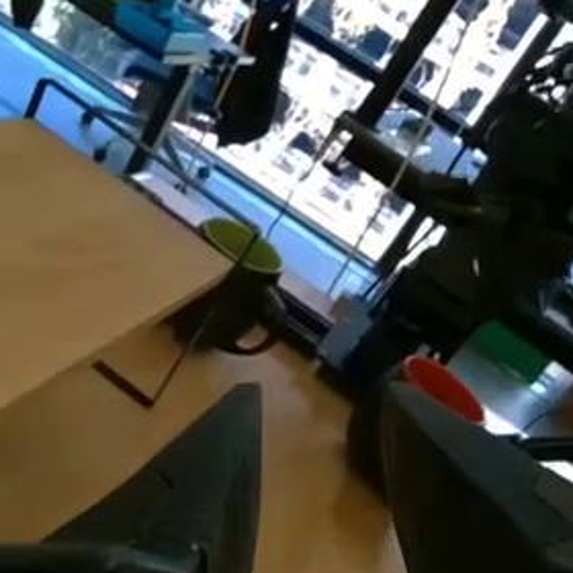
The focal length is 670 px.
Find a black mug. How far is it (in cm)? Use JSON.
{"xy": [240, 305], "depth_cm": 60.7}
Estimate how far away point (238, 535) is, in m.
0.076
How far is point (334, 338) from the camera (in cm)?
75.2
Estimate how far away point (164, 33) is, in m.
1.959
